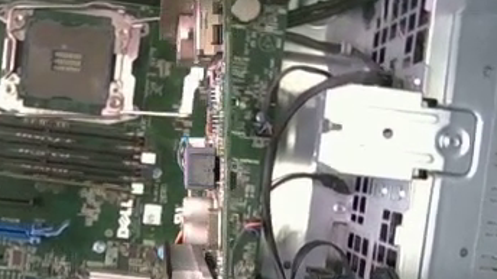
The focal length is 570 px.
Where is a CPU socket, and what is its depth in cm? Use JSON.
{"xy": [71, 52], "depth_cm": 37.9}
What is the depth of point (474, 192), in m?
0.311
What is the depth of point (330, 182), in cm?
39.8
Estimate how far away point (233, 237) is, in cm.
39.1
